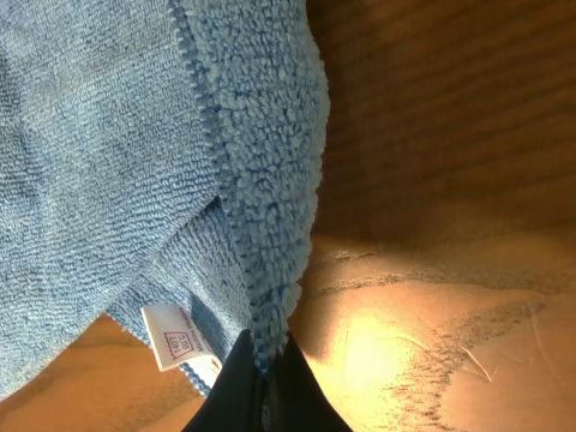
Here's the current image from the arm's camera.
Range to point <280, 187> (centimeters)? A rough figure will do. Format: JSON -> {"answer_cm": 9}
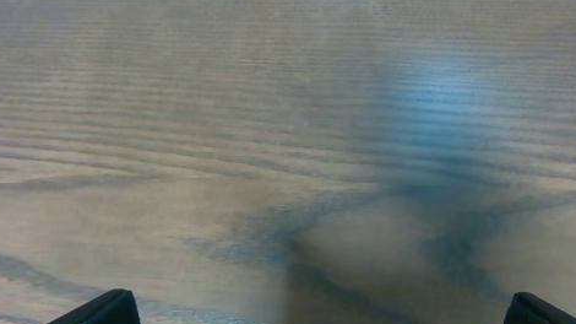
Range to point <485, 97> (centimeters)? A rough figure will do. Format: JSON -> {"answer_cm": 22}
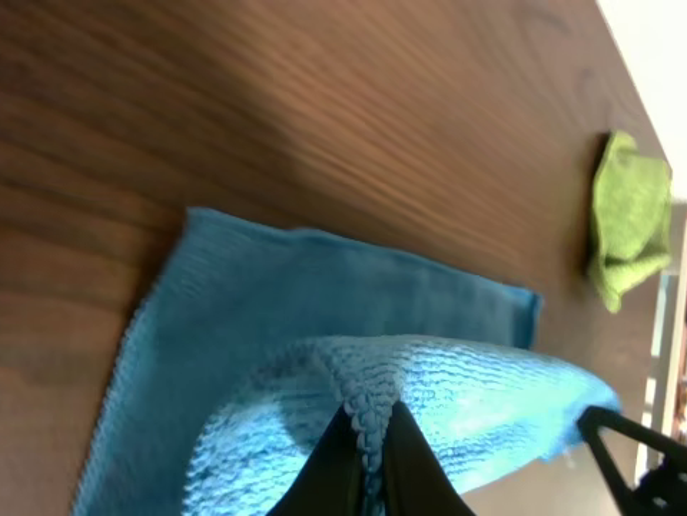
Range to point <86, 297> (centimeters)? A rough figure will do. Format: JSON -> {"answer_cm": 13}
